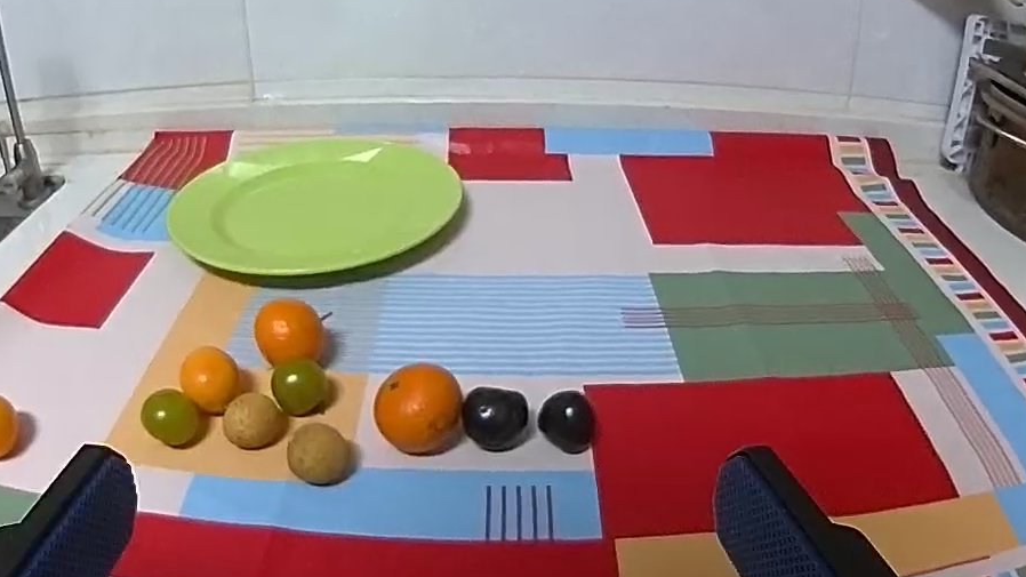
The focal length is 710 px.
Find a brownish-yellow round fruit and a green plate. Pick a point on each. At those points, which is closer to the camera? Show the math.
Brownish-yellow round fruit: at (253, 421), depth ≈ 31.1 cm
Green plate: at (297, 209), depth ≈ 52.7 cm
Comparison: 31.1 < 52.7
Closer to the camera: brownish-yellow round fruit
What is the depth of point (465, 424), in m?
0.310
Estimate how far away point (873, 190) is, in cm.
53.5
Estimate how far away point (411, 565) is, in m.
0.260
